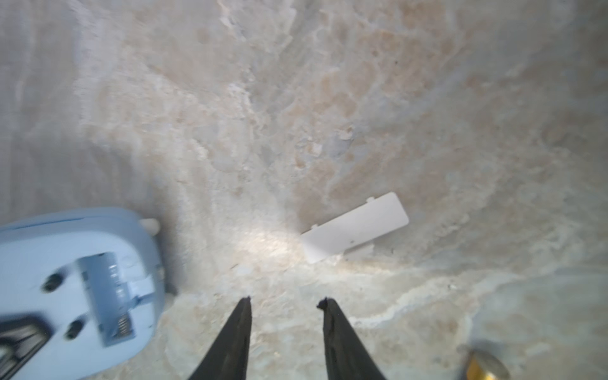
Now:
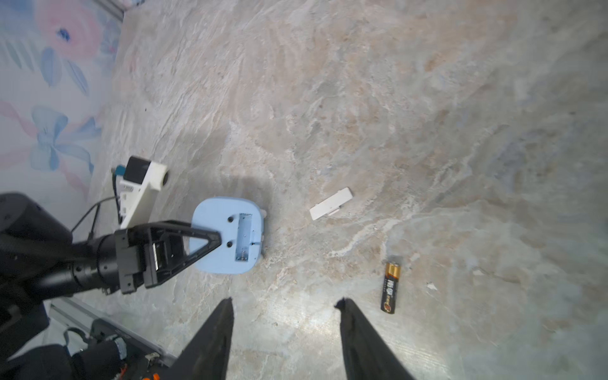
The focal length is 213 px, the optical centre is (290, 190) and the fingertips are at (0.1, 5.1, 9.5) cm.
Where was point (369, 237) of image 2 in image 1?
[435, 301]
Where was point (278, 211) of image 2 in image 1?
[230, 233]
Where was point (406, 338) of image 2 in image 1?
out of view
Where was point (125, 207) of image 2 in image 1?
out of view
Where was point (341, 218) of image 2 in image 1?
[372, 260]
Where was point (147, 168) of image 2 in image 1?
out of view
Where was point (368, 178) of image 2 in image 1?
[453, 170]
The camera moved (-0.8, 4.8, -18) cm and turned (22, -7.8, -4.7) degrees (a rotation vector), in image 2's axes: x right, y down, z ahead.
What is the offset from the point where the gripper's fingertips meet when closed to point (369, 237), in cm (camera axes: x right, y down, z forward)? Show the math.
Match in image 1: (435, 301)
Lens distortion: small
Corrected for the turn = (435, 301) rotated by (-22, 7.8, 4.7) degrees = (540, 495)
Shift in y = 495 - 237 = 258 px
Pixels from centre = 495 - 190 = 305 px
Depth = (focal length * move down - pixels from centre * move ahead) / shift = (213 * 4.8 - 305 * (-18)) / 258 = (1022.4 - (-5490)) / 258 = 6512.4 / 258 = 25.2 cm
Right of the camera ~ 9.3 cm
Down from the camera ~ 5.2 cm
From the fingertips = (right, down, depth) - fingertips = (9.3, 5.2, 25.2) - (0.1, 5.1, 9.5) = (9.2, 0.1, 15.7) cm
Between the fingers? no
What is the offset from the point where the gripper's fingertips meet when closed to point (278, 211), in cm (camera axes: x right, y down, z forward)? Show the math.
Match in image 1: (230, 233)
Lens distortion: small
Corrected for the turn = (230, 233) rotated by (-22, 7.8, 4.7) degrees = (246, 322)
Shift in y = 322 - 211 = 111 px
Pixels from centre = 322 - 190 = 132 px
Depth = (focal length * move down - pixels from centre * move ahead) / shift = (213 * 4.8 - 132 * (-18)) / 111 = (1022.4 - (-2376)) / 111 = 3398.4 / 111 = 30.6 cm
Right of the camera ~ -1.8 cm
Down from the camera ~ 2.8 cm
From the fingertips = (right, down, depth) - fingertips = (-1.8, 2.8, 30.6) - (0.1, 5.1, 9.5) = (-1.9, -2.3, 21.1) cm
Between the fingers? no
